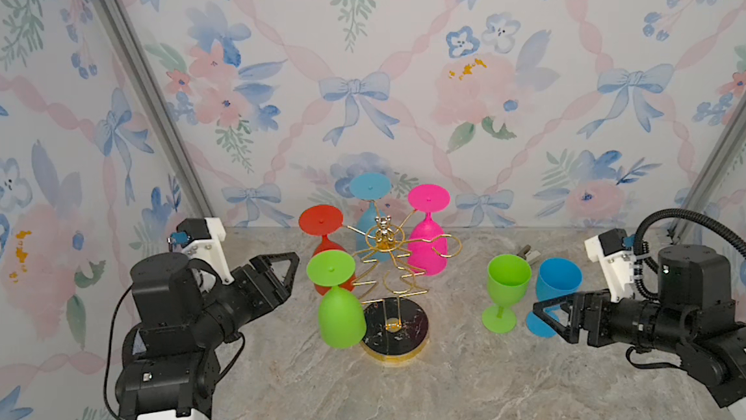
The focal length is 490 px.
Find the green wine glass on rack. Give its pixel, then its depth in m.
(341, 318), 0.818 m
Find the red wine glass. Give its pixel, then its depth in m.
(323, 220), 0.827 m
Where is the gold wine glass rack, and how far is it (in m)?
(396, 326), 1.024 m
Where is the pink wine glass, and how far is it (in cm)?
(429, 240), 80.7 cm
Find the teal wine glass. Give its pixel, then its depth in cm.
(370, 188), 88.1 cm
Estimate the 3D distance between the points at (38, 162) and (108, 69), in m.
0.278
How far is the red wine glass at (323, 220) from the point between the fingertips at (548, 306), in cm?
39.7
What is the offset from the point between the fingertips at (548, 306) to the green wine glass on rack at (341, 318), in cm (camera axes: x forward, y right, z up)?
12.3, -31.5, -2.6
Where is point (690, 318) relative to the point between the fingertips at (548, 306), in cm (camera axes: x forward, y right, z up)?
-18.0, 10.3, -0.3
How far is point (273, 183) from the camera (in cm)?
116.2
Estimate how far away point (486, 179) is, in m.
1.161
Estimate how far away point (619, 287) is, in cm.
61.6
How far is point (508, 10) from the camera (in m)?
0.874
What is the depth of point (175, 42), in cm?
90.7
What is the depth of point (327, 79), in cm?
96.5
